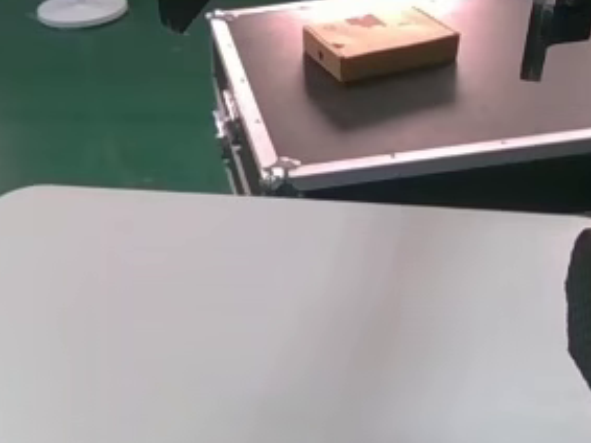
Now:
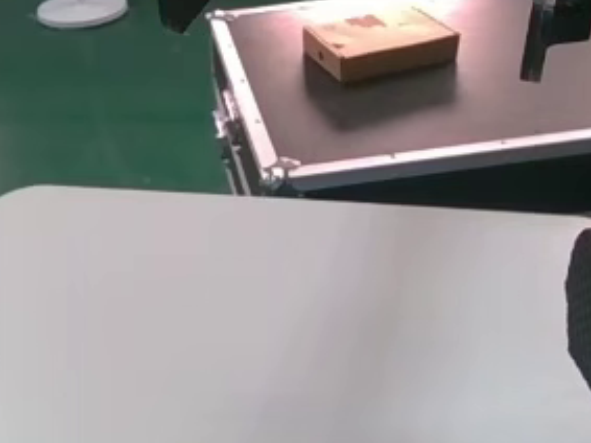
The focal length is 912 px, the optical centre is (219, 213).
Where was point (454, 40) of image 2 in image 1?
[454, 40]
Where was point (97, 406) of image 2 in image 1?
[96, 407]
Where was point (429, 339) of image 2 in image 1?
[428, 340]
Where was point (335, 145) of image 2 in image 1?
[335, 144]
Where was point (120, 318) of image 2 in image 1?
[119, 319]
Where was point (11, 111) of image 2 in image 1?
[11, 111]
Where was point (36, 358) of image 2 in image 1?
[36, 359]
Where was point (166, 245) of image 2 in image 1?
[165, 246]
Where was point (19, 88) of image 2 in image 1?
[19, 88]
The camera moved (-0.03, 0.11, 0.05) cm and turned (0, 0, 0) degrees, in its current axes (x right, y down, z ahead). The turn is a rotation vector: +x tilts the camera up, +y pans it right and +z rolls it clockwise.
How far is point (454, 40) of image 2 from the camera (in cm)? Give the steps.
Match in image 1: (454, 40)
Lens distortion: small
Without the rotation = (454, 40) rotated by (0, 0, 0) degrees = (454, 40)
Disparity in x = 454 - 454 = 0 px, too small to triangulate
Depth by eye ≈ 171.2 cm
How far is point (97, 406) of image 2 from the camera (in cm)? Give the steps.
Match in image 1: (96, 407)
Lens distortion: small
Without the rotation = (96, 407) rotated by (0, 0, 0) degrees = (96, 407)
Disparity in x = 96 - 97 = -1 px, too small to triangulate
Depth by eye ≈ 63.8 cm
